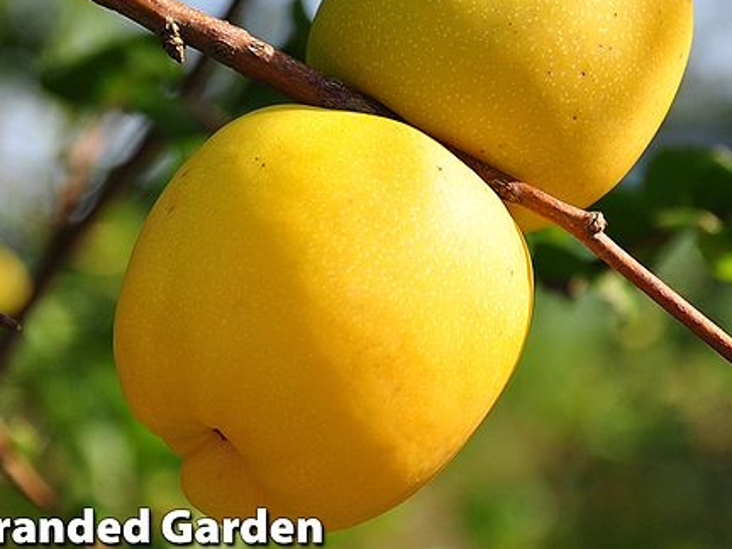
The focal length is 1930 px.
the ripe yellow fruit at (319, 312) distance from lens	214 millimetres
the ripe yellow fruit at (319, 312) width estimate	48 millimetres
